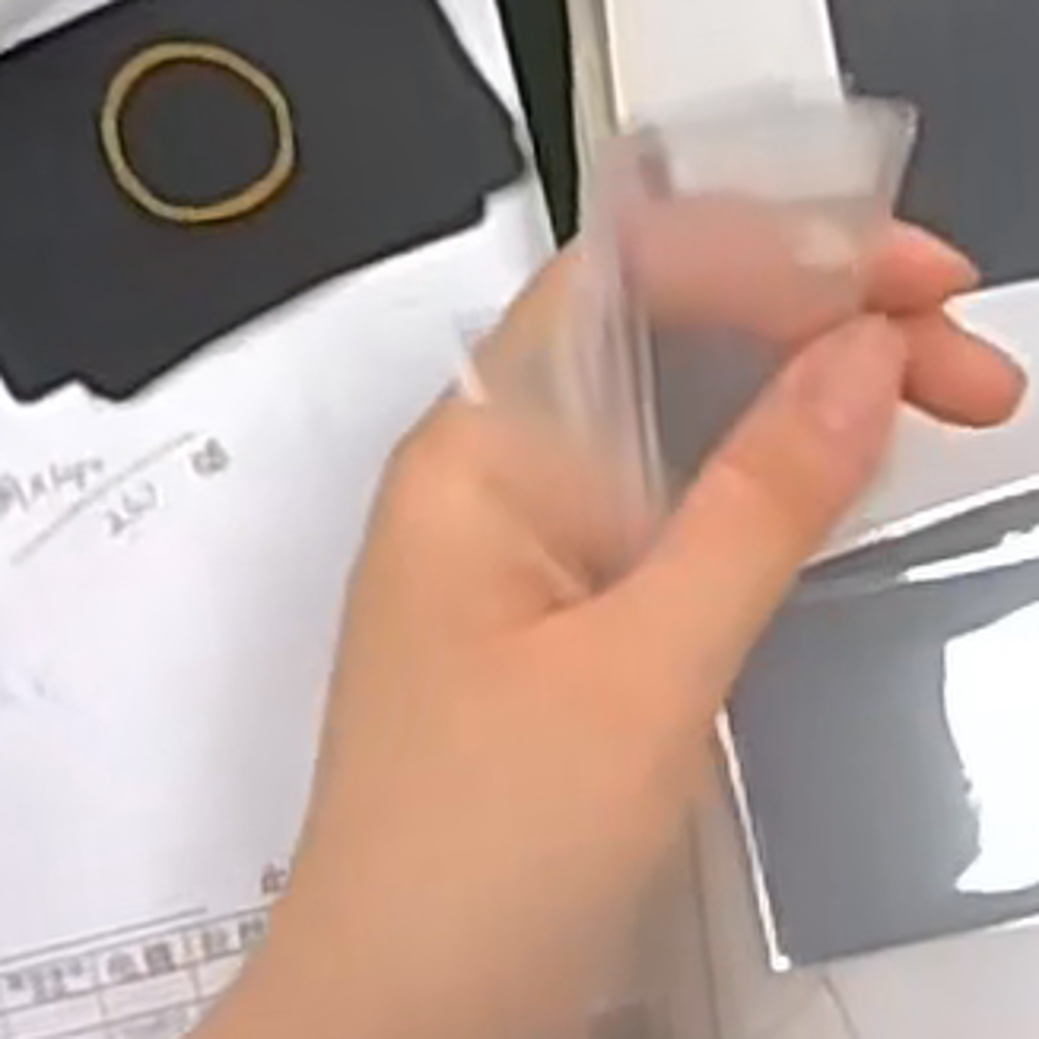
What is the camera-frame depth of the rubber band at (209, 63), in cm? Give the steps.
Edge pixels: (99, 134), (296, 134)
Actual size across the view ≈ 3.3 cm
Apparent size = 296 − 99 = 197 px
Focal length ≈ 2150 px
Depth = focal length × actual size / apparent size = 2150 × 3.3 / 197 = 36.0 cm
